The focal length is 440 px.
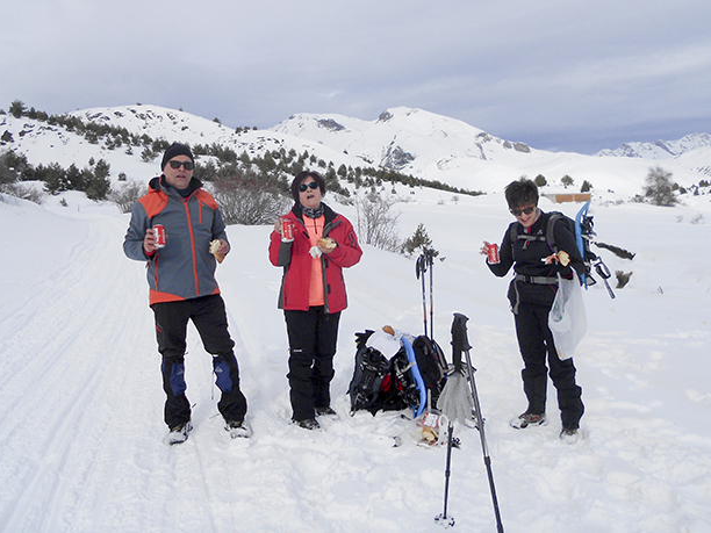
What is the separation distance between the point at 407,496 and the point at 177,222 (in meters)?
2.45

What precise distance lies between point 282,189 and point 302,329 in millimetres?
15816

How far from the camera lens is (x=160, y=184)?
10.4 feet

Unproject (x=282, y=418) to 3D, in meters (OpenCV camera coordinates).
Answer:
(-0.61, 1.27, 3.65)

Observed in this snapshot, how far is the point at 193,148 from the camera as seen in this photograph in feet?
107

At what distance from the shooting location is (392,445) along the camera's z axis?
328 cm

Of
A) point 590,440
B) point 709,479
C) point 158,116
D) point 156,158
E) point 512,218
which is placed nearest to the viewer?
point 709,479

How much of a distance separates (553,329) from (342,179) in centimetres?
2826

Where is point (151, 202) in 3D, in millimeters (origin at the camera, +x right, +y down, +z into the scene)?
(-1464, -459, 3137)

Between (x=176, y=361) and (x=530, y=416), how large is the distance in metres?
2.86

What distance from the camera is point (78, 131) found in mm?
33160

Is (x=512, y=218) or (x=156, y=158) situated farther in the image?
(x=156, y=158)

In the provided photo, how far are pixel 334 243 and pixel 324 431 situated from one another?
1.50m

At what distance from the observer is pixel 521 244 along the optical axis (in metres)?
3.51

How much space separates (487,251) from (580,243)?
2.24 feet

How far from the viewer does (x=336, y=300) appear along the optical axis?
356cm

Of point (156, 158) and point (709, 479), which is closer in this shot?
point (709, 479)

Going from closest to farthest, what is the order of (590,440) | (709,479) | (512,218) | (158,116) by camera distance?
(709,479) < (590,440) < (512,218) < (158,116)

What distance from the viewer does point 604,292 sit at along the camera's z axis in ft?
28.1

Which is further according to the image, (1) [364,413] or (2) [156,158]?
(2) [156,158]

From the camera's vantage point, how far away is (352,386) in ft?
12.7

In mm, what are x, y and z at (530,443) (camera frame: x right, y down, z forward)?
(1332, 1346, 3340)

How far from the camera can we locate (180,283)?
3.15 meters
